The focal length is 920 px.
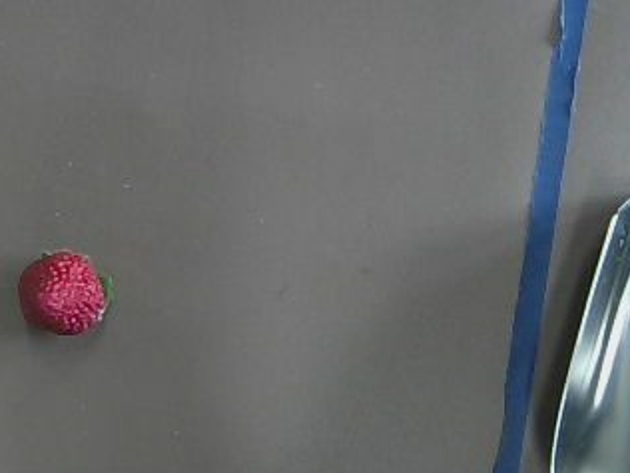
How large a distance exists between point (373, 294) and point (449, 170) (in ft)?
0.177

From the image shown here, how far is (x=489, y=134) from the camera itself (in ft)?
1.144

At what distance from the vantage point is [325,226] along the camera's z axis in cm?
34.9

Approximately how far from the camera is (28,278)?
0.327 metres

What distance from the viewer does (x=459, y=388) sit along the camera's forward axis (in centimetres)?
35.5

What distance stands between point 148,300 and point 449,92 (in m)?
0.137

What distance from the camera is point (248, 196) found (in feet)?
1.141

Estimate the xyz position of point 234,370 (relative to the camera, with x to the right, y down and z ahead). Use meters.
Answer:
(-0.031, 0.051, 0.352)

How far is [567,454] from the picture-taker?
1.132ft

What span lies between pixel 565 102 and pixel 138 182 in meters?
0.161

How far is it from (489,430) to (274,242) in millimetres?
107

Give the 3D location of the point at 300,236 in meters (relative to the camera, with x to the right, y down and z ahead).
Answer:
(-0.006, 0.000, 0.349)

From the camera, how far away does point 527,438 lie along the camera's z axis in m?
0.356

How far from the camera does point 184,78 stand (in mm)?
344

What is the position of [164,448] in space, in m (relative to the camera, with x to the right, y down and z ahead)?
(-0.058, 0.082, 0.353)

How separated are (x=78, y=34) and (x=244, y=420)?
0.524 ft

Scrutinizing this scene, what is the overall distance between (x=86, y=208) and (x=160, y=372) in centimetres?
6.9

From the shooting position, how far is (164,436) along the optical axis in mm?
353
